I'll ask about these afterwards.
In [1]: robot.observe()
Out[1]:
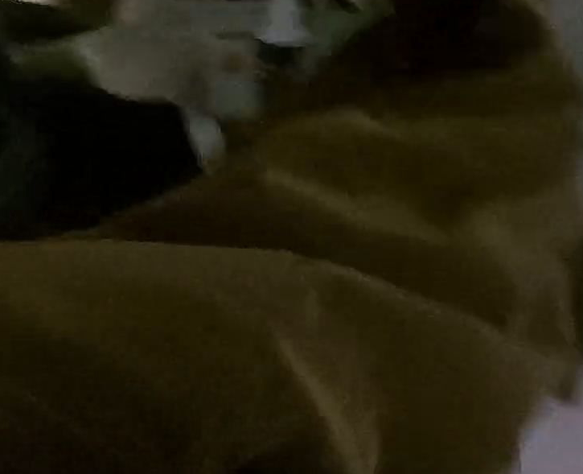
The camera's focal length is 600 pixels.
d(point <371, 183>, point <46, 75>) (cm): 16.9
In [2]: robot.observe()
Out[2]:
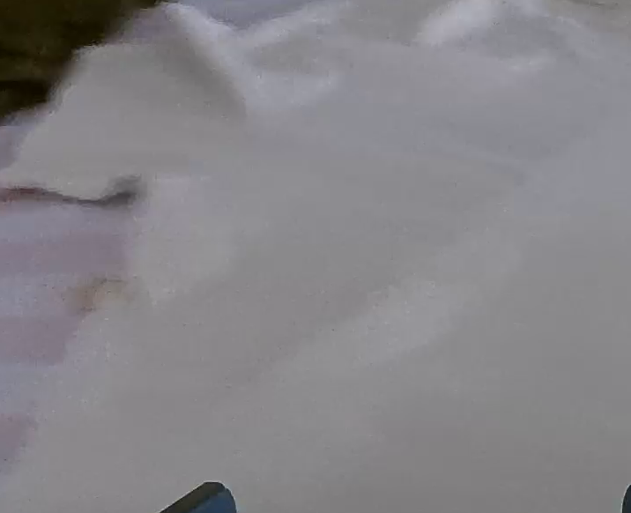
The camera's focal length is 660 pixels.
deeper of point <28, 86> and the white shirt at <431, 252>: point <28, 86>
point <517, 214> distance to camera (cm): 26.7
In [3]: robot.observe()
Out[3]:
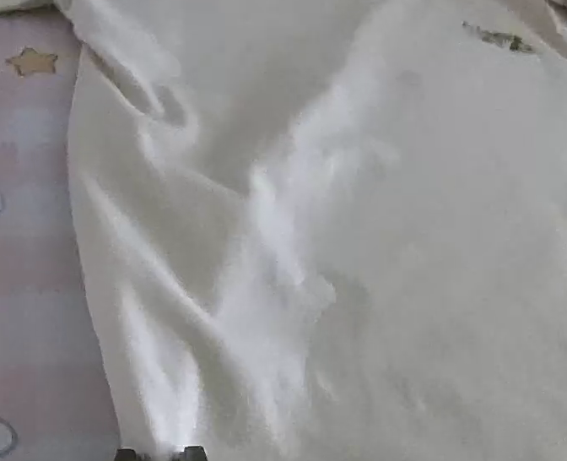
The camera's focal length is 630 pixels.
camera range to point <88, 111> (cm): 25.0
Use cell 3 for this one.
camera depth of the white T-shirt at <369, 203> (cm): 26.5
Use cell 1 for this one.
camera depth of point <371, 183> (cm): 13.7
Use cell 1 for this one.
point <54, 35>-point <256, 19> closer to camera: point <54, 35>
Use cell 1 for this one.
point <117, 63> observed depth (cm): 28.2
